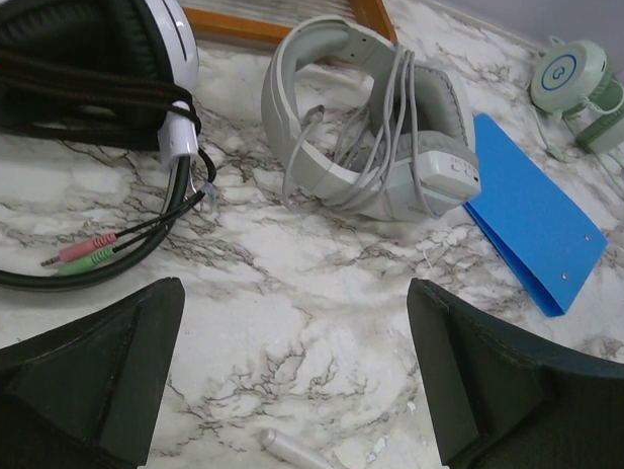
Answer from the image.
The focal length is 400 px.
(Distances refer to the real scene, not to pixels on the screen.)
pixel [268, 388] distance from pixel [400, 89] = 26.0 cm
pixel [317, 285] z-depth = 31.9 cm
shallower of pixel [257, 412] and pixel [578, 263] = pixel [257, 412]
pixel [400, 89] farther than pixel [268, 388] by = 6.6 cm
camera-to-pixel [527, 271] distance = 42.3 cm
range to pixel [486, 419] = 8.4 cm
measured distance pixel [317, 285] to pixel [257, 412] = 10.5 cm
